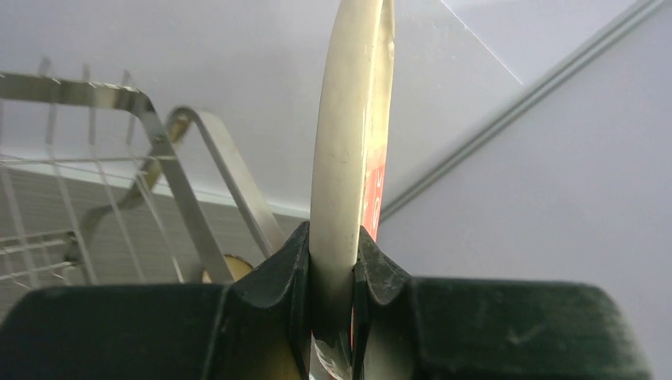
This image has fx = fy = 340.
viewer distance to the spot at column 536, row 62	29 inches.
sensor-to-spot at column 270, row 267 distance	4 inches.
true distance the spot at column 536, row 62 to the spot at column 284, row 208	26 inches.
the spot at column 209, row 39 vs the spot at column 82, row 174 farther	The spot at column 82, row 174.
